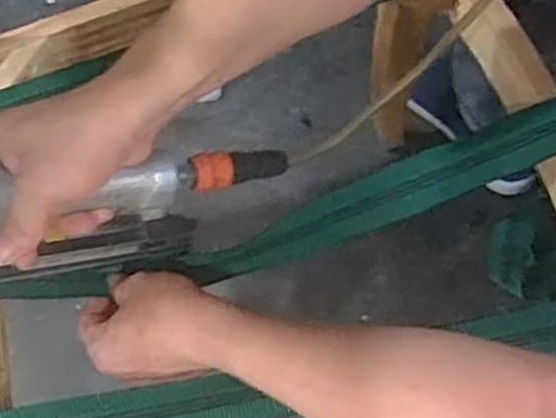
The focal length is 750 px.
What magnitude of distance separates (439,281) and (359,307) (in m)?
0.110

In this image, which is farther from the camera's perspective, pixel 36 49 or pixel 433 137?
pixel 433 137

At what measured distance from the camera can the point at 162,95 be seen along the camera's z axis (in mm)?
449

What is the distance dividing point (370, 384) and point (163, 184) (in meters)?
0.199

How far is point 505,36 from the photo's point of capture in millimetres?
614

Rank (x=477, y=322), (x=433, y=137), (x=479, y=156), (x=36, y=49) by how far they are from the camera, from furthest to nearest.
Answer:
(x=433, y=137) → (x=36, y=49) → (x=479, y=156) → (x=477, y=322)

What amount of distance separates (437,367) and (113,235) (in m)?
0.267

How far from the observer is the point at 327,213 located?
0.599 metres

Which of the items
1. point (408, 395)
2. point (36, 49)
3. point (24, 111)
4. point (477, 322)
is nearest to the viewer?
point (408, 395)

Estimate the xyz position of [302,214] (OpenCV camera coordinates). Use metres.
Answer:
(0.019, 0.004, 0.597)

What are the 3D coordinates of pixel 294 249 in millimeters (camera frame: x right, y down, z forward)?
(13, 33, 611)

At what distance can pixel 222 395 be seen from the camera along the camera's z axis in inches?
19.99

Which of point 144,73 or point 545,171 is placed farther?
point 545,171

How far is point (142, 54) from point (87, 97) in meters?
0.044

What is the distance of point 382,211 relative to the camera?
0.600 m

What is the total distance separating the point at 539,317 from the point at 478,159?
0.135 meters

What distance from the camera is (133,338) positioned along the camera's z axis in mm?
513

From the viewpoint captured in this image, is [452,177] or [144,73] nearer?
[144,73]

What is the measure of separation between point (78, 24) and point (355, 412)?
1.386 ft

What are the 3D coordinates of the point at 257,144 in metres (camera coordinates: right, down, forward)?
(-0.029, -0.092, 1.082)

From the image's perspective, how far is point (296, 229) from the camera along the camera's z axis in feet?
1.967

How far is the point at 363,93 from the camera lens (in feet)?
3.595

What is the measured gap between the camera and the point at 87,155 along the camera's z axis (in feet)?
1.478
